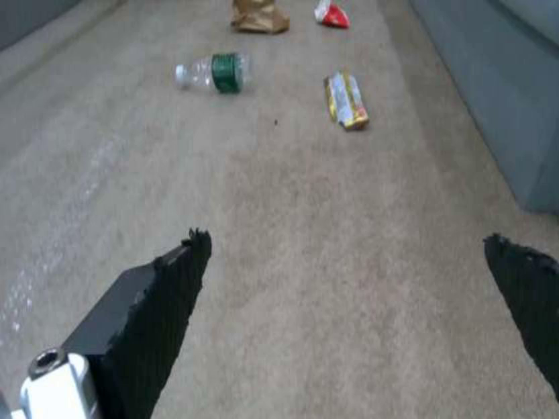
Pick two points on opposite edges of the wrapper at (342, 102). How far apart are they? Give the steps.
Actual size ≈ 7.2 cm
Edges: (328, 107), (361, 96)
Apparent size = √((361 - 328)² + (107 - 96)²) = 35 px
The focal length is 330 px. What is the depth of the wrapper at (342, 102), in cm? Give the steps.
Depth = focal length · actual size / apparent size = 330 · 7.2 / 35 = 67.9 cm
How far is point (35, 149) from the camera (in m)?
0.619
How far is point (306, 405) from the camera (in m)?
0.342
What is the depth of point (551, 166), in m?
0.483
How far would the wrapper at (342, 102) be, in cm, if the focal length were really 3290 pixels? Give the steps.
Depth = focal length · actual size / apparent size = 3290 · 7.2 / 35 = 676.8 cm
